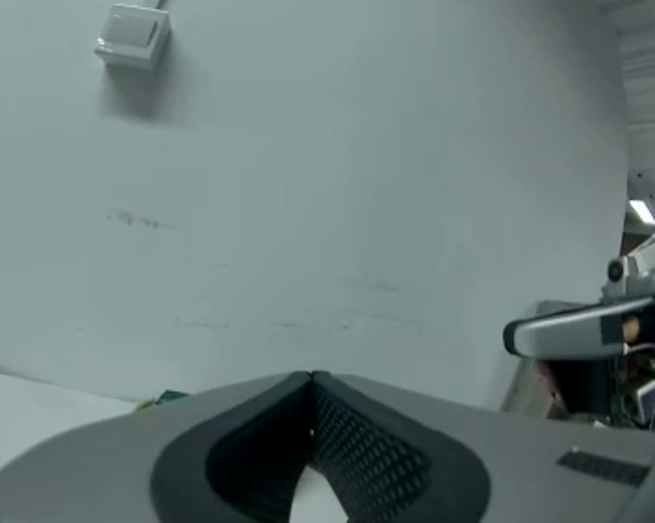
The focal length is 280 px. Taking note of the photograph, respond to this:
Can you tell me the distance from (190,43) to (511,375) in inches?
44.99

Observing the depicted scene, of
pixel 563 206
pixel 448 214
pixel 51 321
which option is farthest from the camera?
pixel 563 206

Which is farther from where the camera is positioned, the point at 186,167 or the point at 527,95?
the point at 527,95

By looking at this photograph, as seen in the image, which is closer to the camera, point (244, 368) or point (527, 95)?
point (244, 368)

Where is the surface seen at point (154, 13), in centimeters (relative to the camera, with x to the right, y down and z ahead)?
(-24.1, -35.1, 26.5)

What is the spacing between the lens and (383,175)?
491mm

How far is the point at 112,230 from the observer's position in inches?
13.51

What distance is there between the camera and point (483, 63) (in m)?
0.540

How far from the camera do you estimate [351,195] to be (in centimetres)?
47.6

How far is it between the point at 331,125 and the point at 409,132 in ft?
0.531

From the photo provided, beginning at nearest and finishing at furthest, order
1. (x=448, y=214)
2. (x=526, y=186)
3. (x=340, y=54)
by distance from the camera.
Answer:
(x=340, y=54)
(x=448, y=214)
(x=526, y=186)

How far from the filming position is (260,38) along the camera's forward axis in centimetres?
36.5

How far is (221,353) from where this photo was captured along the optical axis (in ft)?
1.442

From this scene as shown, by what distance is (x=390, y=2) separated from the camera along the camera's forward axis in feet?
1.413

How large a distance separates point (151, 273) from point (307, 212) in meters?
0.265

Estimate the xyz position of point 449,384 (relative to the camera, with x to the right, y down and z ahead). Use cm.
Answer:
(31.1, 31.4, 66.5)

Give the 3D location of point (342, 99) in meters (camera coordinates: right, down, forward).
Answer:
(0.029, -0.279, 0.436)

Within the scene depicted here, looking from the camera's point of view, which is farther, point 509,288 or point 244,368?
point 509,288

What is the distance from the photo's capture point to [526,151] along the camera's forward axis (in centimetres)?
63.6

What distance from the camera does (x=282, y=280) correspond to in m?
0.458

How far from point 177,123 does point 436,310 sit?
611 mm

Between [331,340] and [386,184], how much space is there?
304 millimetres

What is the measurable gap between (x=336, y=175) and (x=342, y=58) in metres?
0.214
